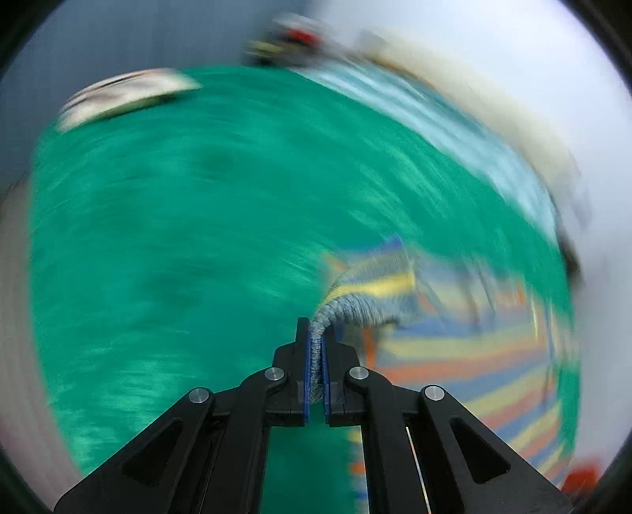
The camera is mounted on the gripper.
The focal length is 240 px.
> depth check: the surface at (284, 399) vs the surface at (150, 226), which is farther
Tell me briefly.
The surface at (150, 226).
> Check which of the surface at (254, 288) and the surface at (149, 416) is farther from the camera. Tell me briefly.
The surface at (254, 288) is the farther one.
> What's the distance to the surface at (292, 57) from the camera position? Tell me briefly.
It's roughly 162.6 cm from the lens.
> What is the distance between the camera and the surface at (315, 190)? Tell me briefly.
35.0 cm from the camera.
